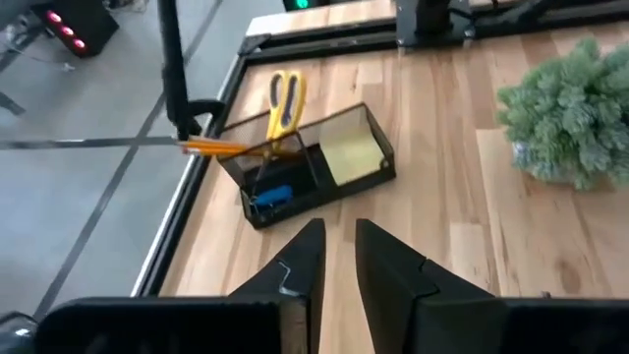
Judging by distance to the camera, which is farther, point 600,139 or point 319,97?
point 319,97

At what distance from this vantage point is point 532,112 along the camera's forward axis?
1.013 feet

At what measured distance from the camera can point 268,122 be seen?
0.41 metres

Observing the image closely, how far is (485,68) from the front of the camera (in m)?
0.50

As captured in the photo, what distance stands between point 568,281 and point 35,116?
3502 mm

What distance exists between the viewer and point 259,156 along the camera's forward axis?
0.42m

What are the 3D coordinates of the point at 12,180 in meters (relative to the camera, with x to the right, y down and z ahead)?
(-2.100, 0.005, 2.172)

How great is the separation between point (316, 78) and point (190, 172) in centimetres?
27.8

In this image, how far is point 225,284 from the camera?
15.76 inches

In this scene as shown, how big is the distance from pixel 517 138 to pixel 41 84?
3.86m

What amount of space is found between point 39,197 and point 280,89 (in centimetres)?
235.7

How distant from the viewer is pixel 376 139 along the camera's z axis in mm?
447

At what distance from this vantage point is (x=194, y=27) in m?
2.86

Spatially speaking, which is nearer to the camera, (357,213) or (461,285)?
(461,285)

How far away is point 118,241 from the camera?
1629 mm

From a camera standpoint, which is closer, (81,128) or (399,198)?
(399,198)

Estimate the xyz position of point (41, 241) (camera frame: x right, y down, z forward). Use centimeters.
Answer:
(-154.1, 34.6, 176.3)
